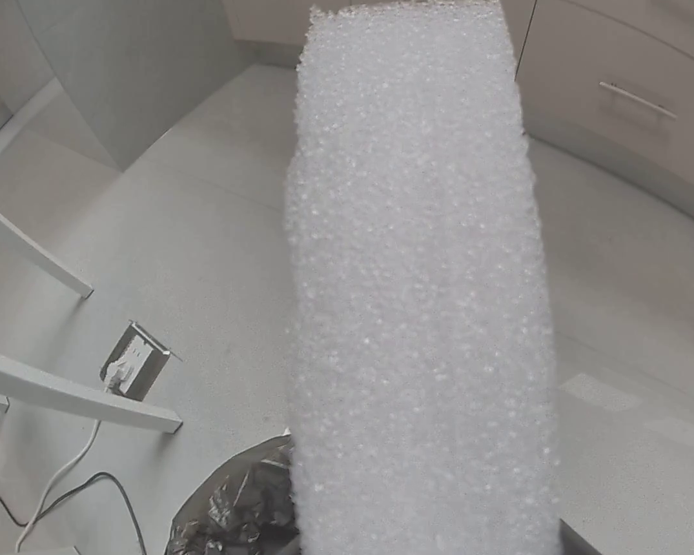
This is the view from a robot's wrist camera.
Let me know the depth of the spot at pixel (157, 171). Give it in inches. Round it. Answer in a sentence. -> From the lens, the spot at pixel (157, 171) is about 31 inches away.
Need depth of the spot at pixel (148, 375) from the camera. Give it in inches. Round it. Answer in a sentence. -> The camera sees the spot at pixel (148, 375) at a depth of 21 inches.
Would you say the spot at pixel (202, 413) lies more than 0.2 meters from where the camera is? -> yes
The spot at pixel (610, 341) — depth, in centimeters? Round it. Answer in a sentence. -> The distance from the camera to the spot at pixel (610, 341) is 43 centimeters.
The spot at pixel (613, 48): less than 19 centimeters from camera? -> no
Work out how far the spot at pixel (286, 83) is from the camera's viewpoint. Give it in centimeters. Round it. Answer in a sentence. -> The spot at pixel (286, 83) sits 89 centimeters from the camera.
